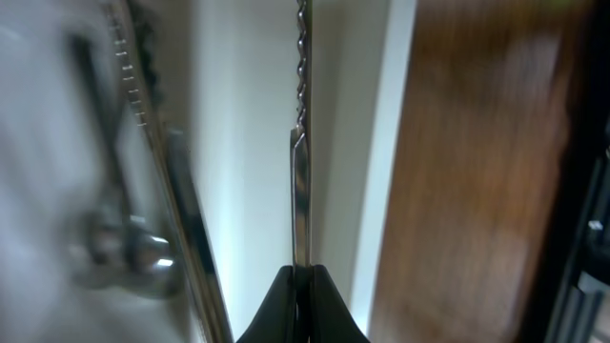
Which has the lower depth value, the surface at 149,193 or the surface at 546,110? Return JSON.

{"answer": "surface at 149,193"}

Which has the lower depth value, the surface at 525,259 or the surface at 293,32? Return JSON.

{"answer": "surface at 293,32"}

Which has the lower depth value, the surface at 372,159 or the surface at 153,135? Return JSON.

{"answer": "surface at 153,135"}

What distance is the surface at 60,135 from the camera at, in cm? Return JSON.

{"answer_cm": 19.4}

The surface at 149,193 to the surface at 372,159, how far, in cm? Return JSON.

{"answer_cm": 16.2}

